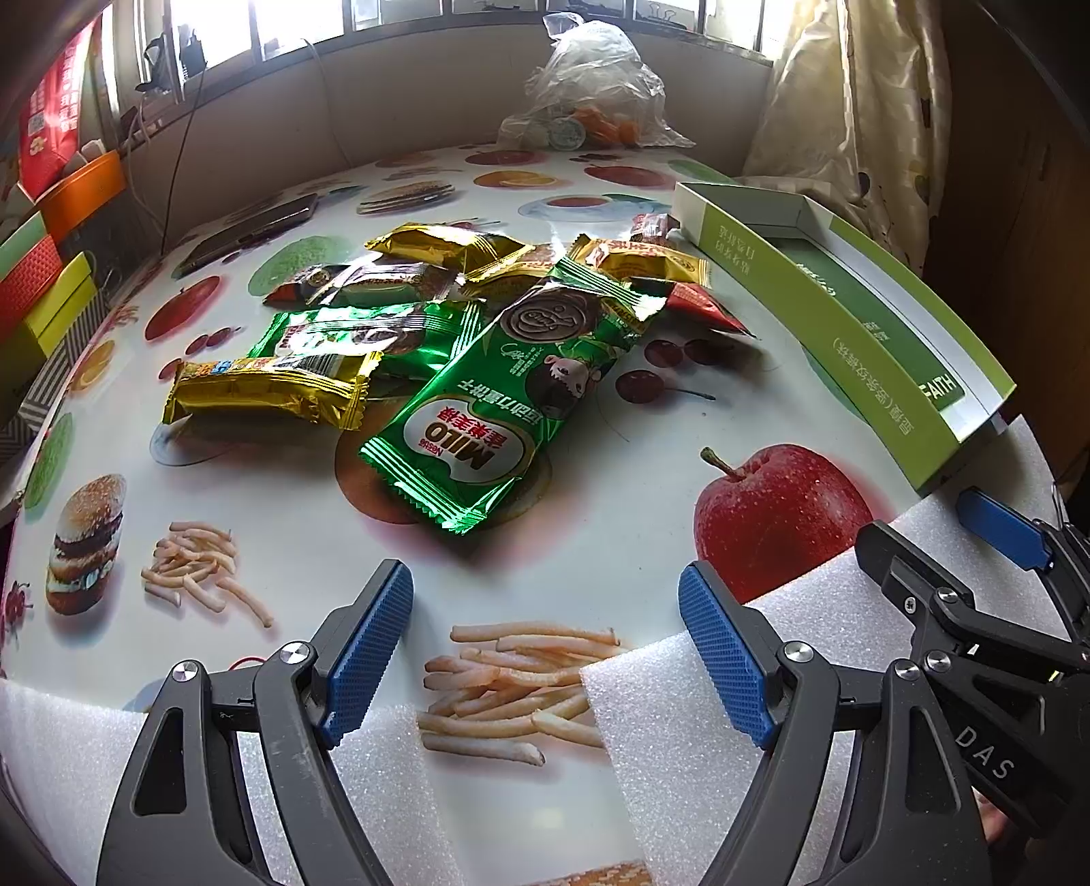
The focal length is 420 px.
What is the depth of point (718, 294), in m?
0.212
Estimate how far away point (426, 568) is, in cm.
12.3
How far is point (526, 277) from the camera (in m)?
0.180
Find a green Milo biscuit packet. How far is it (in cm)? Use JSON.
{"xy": [467, 438], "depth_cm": 13.6}
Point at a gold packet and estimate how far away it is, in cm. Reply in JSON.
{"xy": [460, 250], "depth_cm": 18.4}
